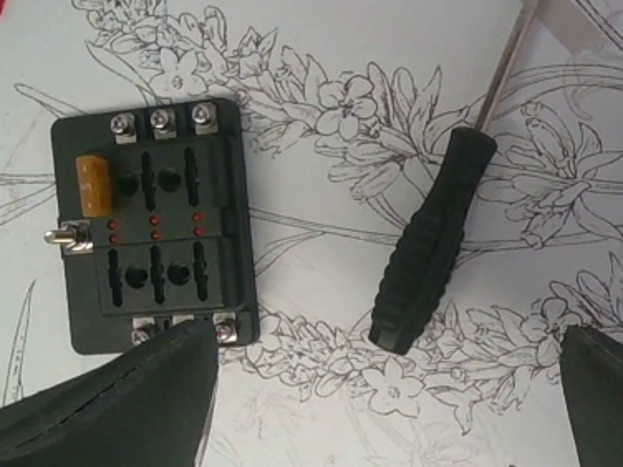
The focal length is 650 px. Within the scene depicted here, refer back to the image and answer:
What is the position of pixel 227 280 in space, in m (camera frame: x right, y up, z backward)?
(-0.026, -0.015, -0.216)

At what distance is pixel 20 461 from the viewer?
0.073 meters

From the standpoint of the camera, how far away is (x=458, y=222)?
7.84 inches

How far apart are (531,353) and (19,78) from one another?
0.688 ft

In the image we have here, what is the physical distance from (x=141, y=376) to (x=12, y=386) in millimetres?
179

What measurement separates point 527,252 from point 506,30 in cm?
7.2

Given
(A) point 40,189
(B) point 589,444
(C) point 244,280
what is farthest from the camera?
(A) point 40,189

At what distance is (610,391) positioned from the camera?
0.112 m

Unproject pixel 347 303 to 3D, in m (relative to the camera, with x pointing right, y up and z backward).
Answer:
(0.012, -0.024, -0.223)

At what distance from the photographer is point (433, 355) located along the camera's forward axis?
0.214m

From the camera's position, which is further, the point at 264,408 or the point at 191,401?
the point at 264,408

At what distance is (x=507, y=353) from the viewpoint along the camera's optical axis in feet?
0.679

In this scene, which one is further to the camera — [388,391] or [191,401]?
[388,391]

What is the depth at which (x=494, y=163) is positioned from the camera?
208 mm

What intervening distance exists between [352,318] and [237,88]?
3.50 inches

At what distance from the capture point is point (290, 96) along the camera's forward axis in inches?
8.95

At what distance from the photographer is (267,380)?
0.758 ft

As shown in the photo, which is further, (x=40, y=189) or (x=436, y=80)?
(x=40, y=189)

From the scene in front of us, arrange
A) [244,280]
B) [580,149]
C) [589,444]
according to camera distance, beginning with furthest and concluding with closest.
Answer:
[244,280] → [580,149] → [589,444]

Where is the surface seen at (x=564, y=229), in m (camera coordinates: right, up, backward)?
(0.081, 0.001, -0.201)

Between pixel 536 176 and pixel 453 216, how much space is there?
32mm

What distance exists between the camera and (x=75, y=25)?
25.0 centimetres
